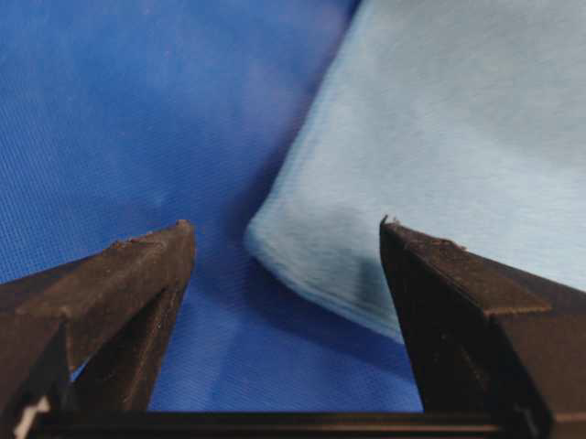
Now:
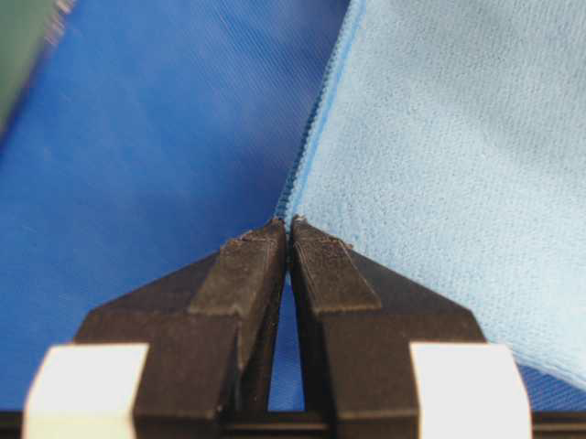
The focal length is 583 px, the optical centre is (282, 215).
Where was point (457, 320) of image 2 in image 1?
on the gripper
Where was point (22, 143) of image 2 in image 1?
out of view
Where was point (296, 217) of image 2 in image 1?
moved
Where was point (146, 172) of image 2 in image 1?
[69, 125]
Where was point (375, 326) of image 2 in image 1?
on the gripper
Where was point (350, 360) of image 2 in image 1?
on the gripper
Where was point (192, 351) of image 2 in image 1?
on the gripper
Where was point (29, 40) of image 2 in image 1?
out of view
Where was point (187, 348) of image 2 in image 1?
on the gripper
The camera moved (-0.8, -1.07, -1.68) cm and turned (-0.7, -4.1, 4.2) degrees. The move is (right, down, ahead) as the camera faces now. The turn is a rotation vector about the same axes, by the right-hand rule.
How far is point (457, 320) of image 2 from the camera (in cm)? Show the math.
Same point in image 1: it moves with the camera, so can't triangulate
Depth ≈ 8.3 cm
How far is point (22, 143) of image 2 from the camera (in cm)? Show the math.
Same point in image 1: out of view, so can't triangulate
Depth ≈ 21.2 cm
